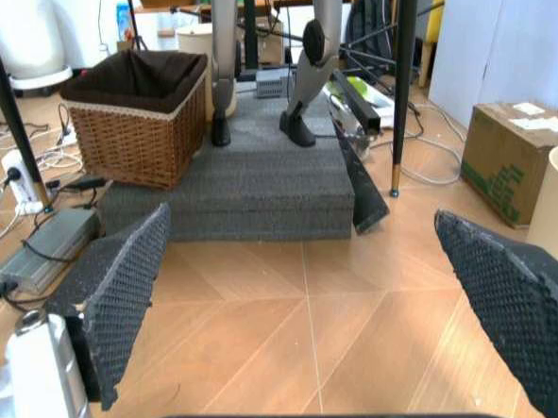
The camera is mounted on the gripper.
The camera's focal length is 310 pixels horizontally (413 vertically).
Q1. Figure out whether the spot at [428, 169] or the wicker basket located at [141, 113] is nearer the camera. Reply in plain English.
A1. The wicker basket located at [141, 113] is nearer the lens.

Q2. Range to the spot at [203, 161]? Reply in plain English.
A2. 1040 mm or so.

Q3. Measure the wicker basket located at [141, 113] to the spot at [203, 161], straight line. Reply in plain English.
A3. Around 261 mm.

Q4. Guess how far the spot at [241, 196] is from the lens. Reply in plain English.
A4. I'd say 886 mm.

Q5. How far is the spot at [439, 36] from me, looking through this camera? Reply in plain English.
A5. The camera is 1640 mm from the spot at [439, 36].

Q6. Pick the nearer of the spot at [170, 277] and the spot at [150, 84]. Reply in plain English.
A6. The spot at [170, 277] is closer to the camera.

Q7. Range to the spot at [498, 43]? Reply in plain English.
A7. 1249 mm from the camera.

